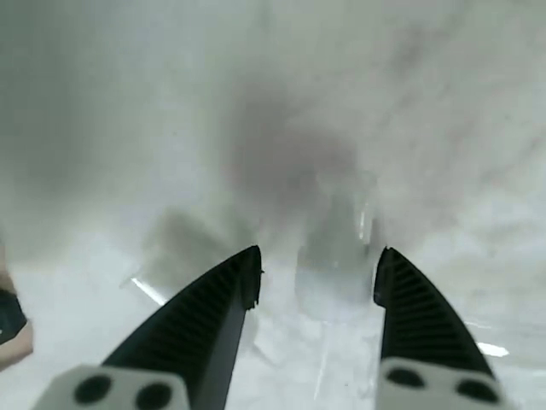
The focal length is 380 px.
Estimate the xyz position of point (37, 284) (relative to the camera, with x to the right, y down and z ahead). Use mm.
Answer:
(-93, 31, 149)

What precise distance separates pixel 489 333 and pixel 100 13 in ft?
0.597

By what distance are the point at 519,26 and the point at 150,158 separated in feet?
0.387

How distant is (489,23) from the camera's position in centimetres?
10.8

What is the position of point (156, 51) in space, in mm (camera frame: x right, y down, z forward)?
(-36, -44, 112)

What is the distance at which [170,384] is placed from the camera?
7.5 cm

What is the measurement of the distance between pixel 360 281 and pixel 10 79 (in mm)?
134

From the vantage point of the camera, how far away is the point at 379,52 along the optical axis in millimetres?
111

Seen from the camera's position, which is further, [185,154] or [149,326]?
[185,154]

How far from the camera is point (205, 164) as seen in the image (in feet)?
0.425

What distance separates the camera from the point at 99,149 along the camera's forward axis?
0.413 ft

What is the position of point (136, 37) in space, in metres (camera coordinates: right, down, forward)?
(-0.041, -0.048, 0.110)

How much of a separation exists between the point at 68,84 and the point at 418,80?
0.344 feet

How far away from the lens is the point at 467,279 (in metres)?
0.151

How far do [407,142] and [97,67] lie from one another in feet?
0.321

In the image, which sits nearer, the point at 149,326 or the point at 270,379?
the point at 149,326

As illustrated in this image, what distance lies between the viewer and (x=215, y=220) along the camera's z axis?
14.0cm

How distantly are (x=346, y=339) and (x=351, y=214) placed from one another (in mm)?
60

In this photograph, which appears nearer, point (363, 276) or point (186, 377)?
point (186, 377)

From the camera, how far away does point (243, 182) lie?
5.21 inches

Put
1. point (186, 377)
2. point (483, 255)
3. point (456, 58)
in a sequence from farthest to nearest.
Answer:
1. point (483, 255)
2. point (456, 58)
3. point (186, 377)

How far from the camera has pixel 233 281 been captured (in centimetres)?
11.7

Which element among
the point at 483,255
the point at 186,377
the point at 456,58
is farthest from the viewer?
the point at 483,255
